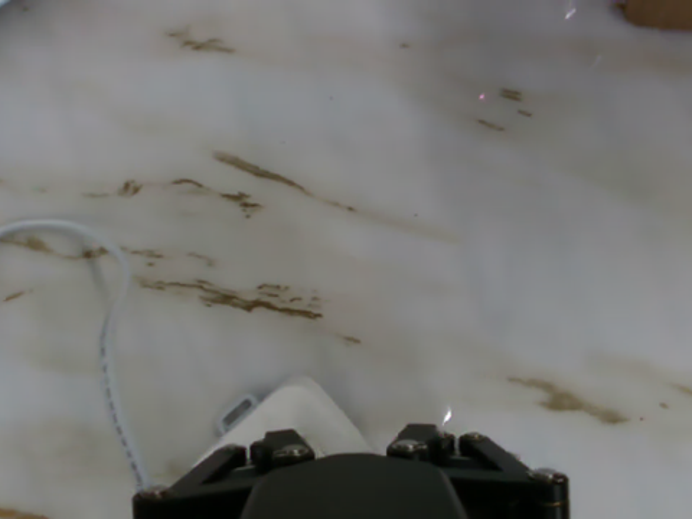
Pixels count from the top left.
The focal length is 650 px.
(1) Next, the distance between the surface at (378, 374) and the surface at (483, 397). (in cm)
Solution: 5.1
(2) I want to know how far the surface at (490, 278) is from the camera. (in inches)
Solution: 12.1
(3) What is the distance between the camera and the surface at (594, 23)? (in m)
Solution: 0.304
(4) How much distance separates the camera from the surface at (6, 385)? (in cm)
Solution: 32.0
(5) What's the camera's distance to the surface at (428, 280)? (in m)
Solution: 0.308
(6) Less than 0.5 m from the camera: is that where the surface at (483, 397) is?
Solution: Yes
